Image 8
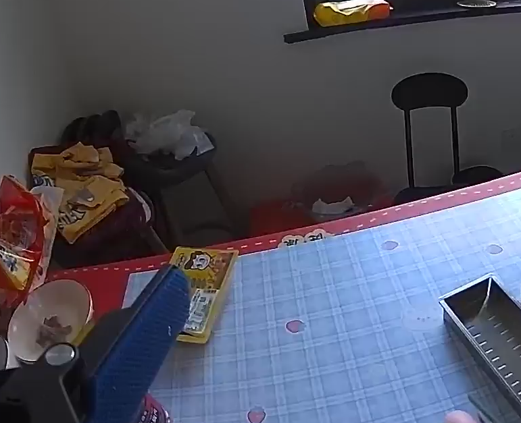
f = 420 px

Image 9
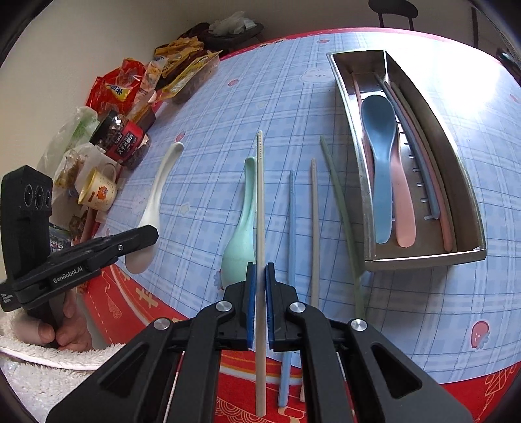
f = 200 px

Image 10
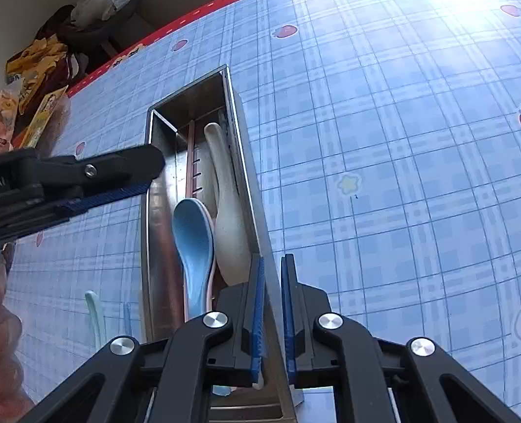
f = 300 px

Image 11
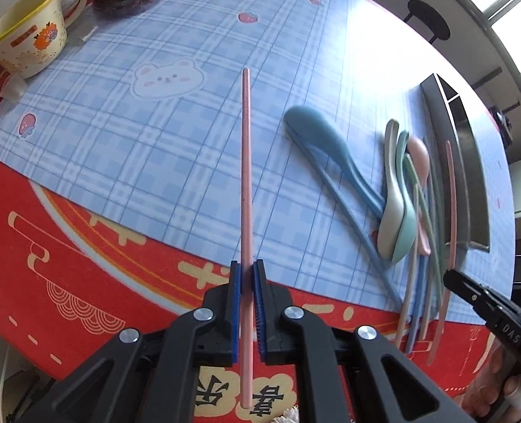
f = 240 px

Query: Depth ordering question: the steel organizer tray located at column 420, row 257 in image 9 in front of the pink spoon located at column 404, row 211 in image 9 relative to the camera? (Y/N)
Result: Y.
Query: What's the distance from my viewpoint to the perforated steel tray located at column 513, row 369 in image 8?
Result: Estimated at 0.44 meters.
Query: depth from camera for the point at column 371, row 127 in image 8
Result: Depth: 1.44 meters.
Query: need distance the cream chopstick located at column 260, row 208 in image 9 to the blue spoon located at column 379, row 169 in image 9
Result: About 0.10 meters apart.
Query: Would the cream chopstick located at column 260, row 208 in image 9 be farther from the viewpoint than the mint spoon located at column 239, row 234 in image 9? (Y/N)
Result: N.
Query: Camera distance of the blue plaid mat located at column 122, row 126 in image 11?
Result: Around 0.16 meters.
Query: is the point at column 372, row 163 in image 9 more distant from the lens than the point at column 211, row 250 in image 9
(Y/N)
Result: N.
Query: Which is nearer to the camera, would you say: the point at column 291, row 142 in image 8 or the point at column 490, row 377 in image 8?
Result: Should be the point at column 490, row 377 in image 8.
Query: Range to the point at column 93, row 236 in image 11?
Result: Somewhere near 0.14 meters.
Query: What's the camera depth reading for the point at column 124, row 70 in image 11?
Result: Estimated at 0.16 meters.
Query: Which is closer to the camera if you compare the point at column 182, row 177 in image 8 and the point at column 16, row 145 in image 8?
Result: The point at column 16, row 145 in image 8.
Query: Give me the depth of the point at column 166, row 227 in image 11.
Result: Estimated at 0.15 meters.
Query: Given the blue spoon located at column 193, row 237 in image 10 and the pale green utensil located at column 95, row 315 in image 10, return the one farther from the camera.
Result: The pale green utensil.
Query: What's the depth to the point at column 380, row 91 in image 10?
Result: Looks like 0.22 meters.
